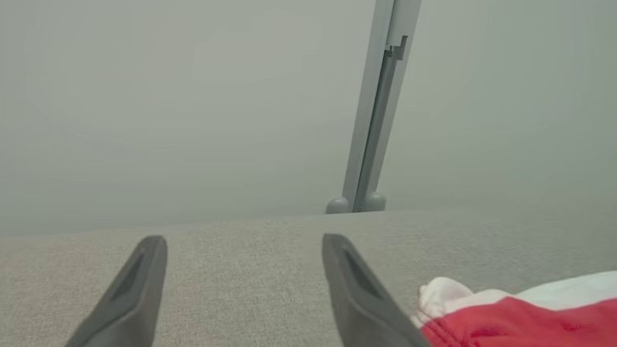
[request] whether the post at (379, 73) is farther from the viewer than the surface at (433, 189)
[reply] no
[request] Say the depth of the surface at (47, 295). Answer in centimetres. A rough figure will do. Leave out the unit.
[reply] 22
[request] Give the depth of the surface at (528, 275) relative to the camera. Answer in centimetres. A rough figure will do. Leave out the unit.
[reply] 30
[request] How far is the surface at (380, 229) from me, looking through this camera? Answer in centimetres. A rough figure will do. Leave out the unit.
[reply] 36
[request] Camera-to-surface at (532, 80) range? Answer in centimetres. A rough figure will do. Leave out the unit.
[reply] 74
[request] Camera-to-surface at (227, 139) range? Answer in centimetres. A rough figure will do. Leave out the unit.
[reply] 59
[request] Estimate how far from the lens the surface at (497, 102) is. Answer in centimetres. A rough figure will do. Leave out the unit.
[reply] 74
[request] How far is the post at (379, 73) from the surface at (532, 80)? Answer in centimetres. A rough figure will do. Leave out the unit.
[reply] 28
